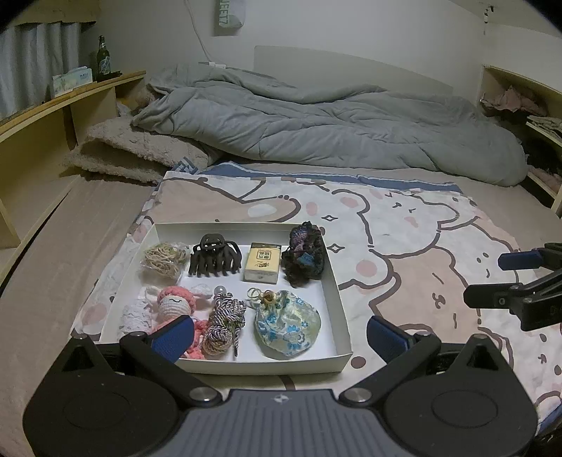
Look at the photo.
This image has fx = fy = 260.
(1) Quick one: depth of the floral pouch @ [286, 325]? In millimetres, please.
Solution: Roughly 332 millimetres.
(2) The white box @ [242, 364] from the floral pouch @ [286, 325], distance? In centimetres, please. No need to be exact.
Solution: Roughly 8 centimetres.
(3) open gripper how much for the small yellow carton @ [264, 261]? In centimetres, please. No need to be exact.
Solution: Roughly 5 centimetres.
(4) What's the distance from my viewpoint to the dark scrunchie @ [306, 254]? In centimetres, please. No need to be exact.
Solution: Roughly 41 centimetres.
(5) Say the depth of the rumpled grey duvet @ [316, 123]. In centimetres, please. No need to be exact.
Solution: Roughly 85 centimetres.
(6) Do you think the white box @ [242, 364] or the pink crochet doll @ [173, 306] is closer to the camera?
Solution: The white box.
